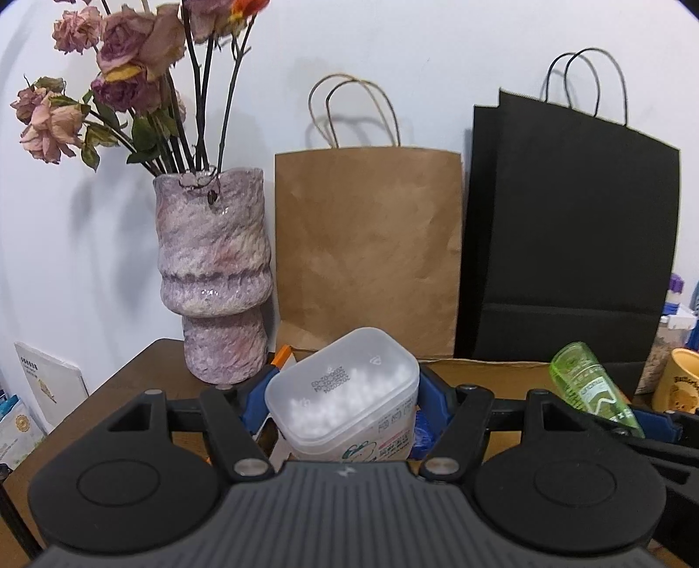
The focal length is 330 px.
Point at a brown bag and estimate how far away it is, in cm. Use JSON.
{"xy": [370, 221], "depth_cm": 32.3}
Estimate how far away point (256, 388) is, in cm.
11.9
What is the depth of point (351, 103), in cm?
34.1
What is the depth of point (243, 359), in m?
0.359
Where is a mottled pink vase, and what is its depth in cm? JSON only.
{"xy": [214, 253], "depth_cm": 29.3}
